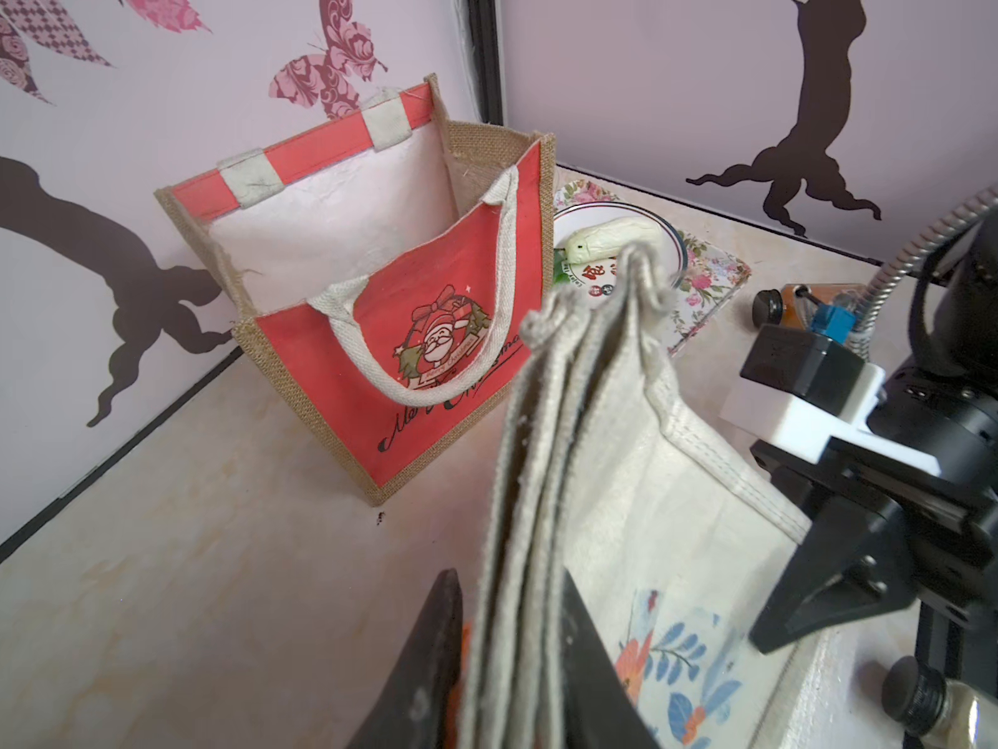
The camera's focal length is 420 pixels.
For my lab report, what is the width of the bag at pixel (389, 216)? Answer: ~0.25 m
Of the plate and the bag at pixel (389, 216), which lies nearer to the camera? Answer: The bag
